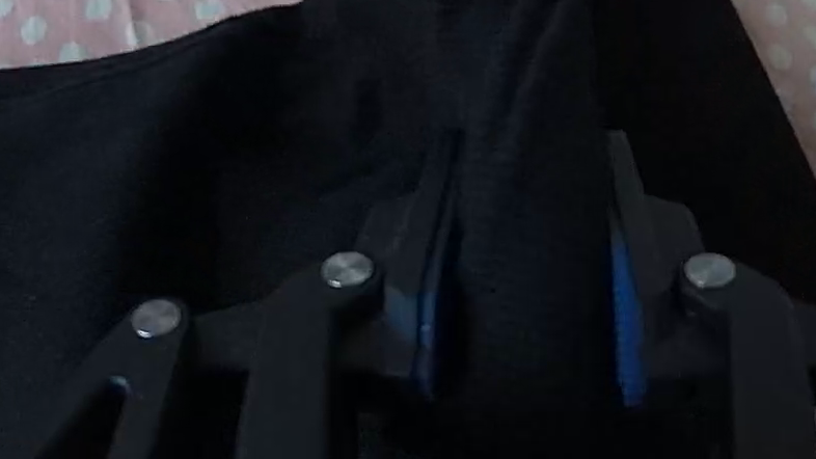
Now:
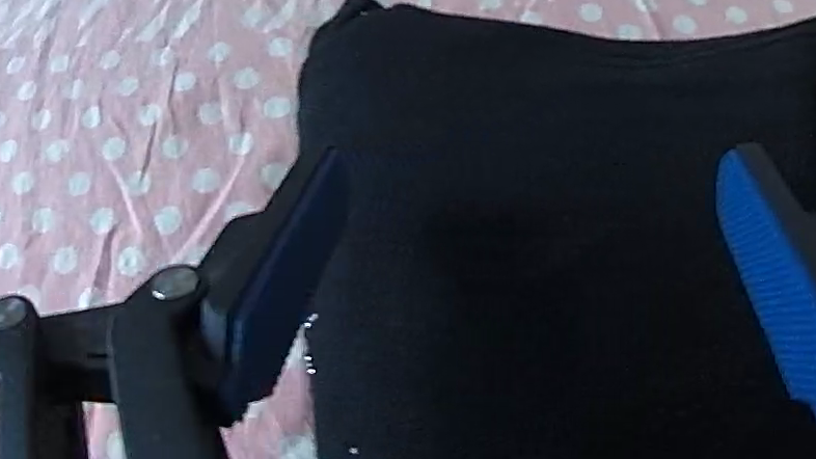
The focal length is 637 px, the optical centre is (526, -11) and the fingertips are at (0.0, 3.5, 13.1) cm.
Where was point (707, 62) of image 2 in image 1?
[62, 100]
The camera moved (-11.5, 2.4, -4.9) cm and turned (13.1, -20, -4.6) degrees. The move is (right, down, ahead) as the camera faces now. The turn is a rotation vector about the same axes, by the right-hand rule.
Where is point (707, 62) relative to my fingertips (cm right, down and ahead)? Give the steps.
Same point in image 1: (62, 100)
Lens distortion: too large to triangulate
Depth: about 19.1 cm
Right of the camera: about 5.6 cm
Down from the camera: about 2.3 cm
Offset = (right, down, depth) - fingertips = (5.6, 2.3, 19.1) - (0.0, 3.5, 13.1) = (5.6, -1.2, 6.0) cm
Is that point where the fingertips would close? no
